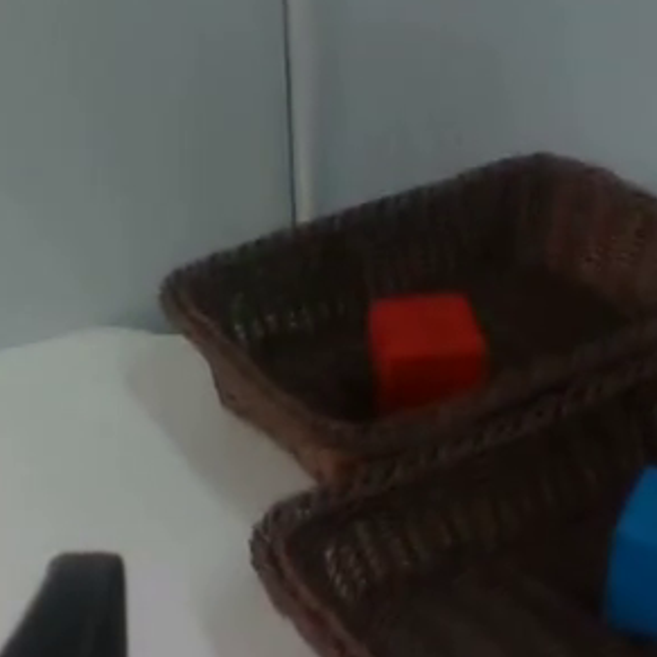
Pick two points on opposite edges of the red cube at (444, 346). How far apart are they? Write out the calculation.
Real span: about 5.6 cm
Endpoints: (373, 357), (485, 340)
Span in pixels = sqrt((485 - 373)^2 + (357 - 340)^2) = 113 px
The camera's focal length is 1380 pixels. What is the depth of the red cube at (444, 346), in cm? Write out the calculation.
Distance = focal length * real span / span in pixels = 1380 * 5.6 / 113 = 68.4 cm
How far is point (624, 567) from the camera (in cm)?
57.8
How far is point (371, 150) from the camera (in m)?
0.851
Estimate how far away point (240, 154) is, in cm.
82.5
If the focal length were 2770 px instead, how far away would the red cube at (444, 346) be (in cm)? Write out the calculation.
Distance = focal length * real span / span in pixels = 2770 * 5.6 / 113 = 137.3 cm
